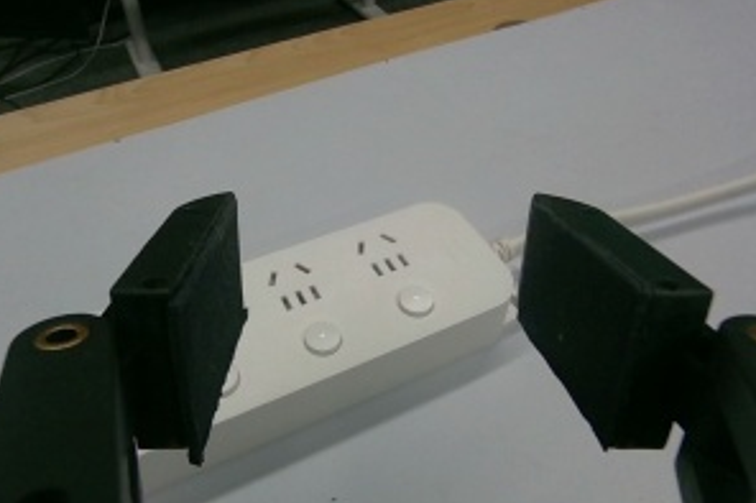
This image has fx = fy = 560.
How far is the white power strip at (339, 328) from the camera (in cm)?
24.3
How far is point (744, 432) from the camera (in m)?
0.061
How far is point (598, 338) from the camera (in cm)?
8.5
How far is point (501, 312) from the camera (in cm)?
23.3
